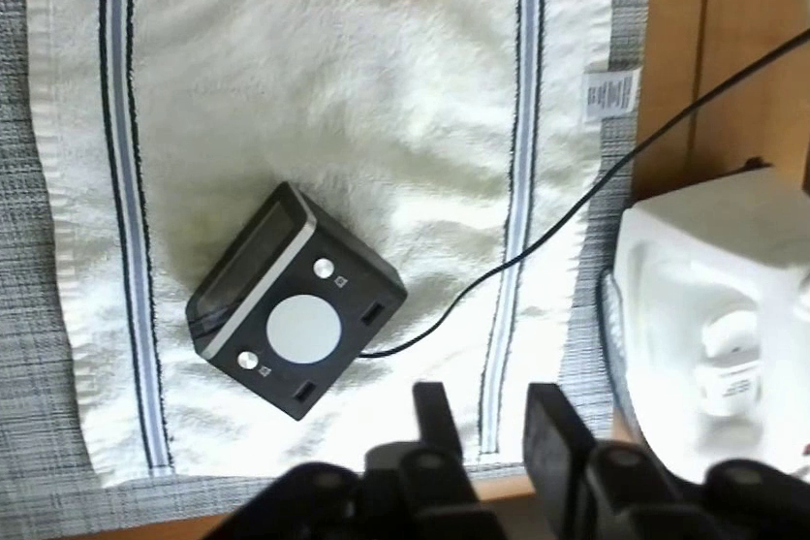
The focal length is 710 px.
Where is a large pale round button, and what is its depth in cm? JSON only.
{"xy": [304, 330], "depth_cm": 38.7}
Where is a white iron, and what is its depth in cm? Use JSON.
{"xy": [727, 327], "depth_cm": 42.1}
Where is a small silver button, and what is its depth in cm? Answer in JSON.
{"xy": [325, 268], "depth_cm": 37.3}
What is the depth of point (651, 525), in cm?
10.0
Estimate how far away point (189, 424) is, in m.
0.469
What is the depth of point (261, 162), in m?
0.407
